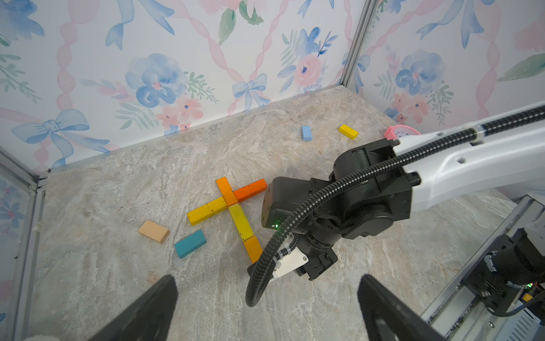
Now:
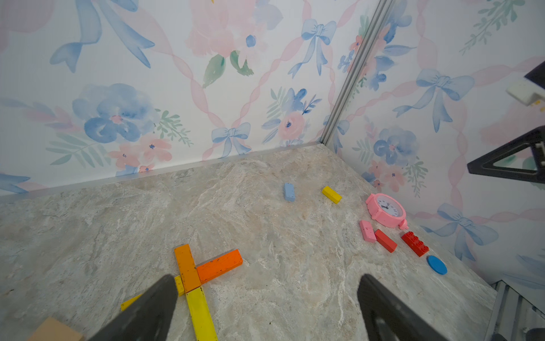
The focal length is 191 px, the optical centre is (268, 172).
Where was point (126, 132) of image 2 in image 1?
[165, 96]
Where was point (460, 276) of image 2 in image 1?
[477, 193]
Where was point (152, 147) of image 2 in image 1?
[186, 107]
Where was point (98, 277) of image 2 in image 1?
[169, 199]
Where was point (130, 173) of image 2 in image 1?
[173, 131]
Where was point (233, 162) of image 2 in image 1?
[254, 113]
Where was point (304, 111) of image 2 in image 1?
[319, 52]
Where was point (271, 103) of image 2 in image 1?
[284, 50]
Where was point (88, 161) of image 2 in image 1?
[143, 123]
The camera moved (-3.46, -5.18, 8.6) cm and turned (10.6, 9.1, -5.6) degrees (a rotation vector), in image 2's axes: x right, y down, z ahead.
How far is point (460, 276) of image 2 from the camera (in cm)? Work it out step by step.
Match in image 1: (477, 193)
Lens distortion: small, but non-square pixels can throw off triangulation
Estimated depth ~ 52.7 cm
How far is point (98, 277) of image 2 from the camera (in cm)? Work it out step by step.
Match in image 1: (169, 199)
Lens distortion: small, but non-square pixels can throw off triangulation
Estimated depth ~ 33.3 cm
